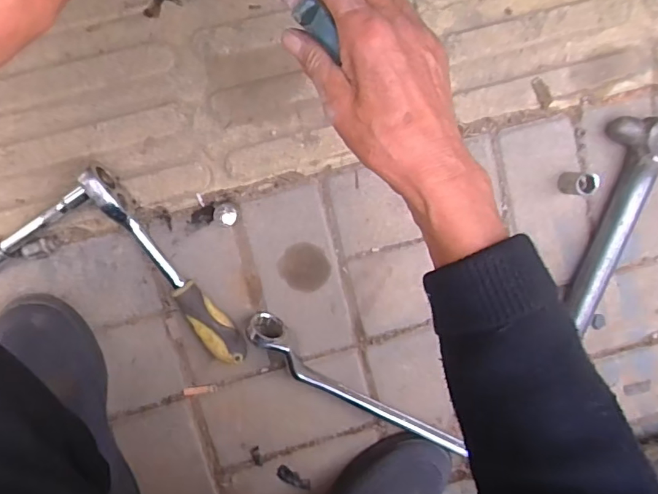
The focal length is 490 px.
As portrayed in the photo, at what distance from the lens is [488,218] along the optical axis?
27.6cm

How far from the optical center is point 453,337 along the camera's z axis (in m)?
0.283

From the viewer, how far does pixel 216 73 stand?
19.88 inches

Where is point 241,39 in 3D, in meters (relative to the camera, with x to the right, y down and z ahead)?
(-0.090, -0.214, 0.504)

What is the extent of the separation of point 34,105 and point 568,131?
0.576 metres

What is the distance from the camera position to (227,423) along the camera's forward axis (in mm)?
563

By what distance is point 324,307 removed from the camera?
21.90 inches

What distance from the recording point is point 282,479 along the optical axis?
578mm

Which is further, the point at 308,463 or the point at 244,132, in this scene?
the point at 308,463

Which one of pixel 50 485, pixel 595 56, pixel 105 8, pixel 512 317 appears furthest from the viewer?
pixel 595 56

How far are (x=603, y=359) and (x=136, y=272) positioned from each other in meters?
0.566

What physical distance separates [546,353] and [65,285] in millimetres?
470

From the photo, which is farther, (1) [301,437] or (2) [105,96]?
(1) [301,437]

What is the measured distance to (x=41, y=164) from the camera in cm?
50.0

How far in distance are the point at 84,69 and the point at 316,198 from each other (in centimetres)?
26.8

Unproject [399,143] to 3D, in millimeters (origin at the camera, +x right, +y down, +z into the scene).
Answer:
(39, -58, 273)

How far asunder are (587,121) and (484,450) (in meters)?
0.433

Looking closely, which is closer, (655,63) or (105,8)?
(105,8)

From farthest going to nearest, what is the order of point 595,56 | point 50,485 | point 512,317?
point 595,56 → point 50,485 → point 512,317

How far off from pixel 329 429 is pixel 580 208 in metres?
0.390

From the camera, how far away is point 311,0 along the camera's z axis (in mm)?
270

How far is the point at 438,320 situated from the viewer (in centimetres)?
29.6

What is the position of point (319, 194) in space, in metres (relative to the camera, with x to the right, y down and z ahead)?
(-0.011, -0.058, 0.540)
